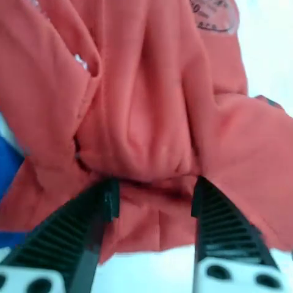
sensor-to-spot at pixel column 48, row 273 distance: 7.2 cm
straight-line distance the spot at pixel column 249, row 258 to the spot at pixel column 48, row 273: 5.6 cm
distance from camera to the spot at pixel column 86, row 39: 11.2 cm
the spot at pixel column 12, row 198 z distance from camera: 15.3 cm
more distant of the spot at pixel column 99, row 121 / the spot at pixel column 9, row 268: the spot at pixel column 99, row 121
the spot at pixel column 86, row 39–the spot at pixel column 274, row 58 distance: 9.9 cm
